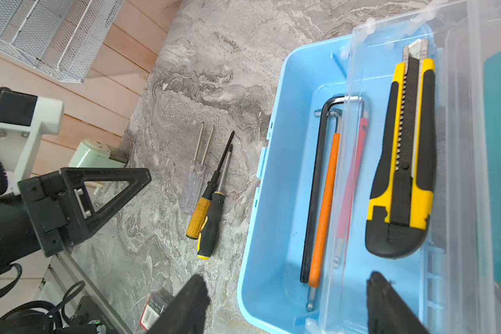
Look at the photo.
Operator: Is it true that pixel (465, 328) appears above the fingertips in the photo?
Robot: No.
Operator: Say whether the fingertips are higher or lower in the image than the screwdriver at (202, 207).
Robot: The fingertips are lower in the image.
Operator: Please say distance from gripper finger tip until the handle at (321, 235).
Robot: My estimate: 19.2 centimetres.
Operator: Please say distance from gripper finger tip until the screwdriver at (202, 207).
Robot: My estimate: 31.0 centimetres.
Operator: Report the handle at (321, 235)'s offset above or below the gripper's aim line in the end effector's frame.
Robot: The TCP, moving up or down in the tool frame to center on the handle at (321, 235), needs to go 12.2 centimetres down.
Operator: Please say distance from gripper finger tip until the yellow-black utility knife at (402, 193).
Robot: My estimate: 11.5 centimetres.
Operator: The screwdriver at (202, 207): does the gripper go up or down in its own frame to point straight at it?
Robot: To aim directly at the screwdriver at (202, 207), the end effector must shift, in its own frame, down.
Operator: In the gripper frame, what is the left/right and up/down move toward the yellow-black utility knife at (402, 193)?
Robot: The gripper should go 8.2 centimetres to the right and 2.1 centimetres down.
